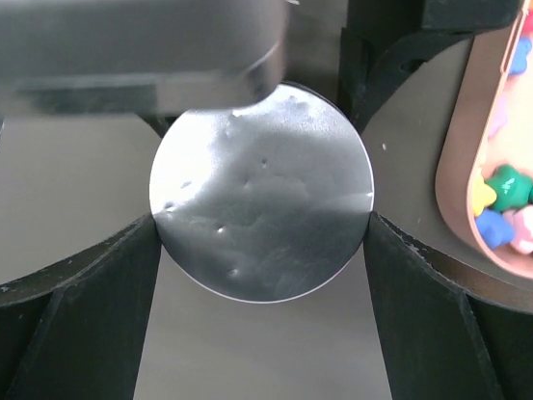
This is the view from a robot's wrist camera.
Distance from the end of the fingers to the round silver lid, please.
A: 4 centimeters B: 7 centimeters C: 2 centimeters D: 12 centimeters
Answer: C
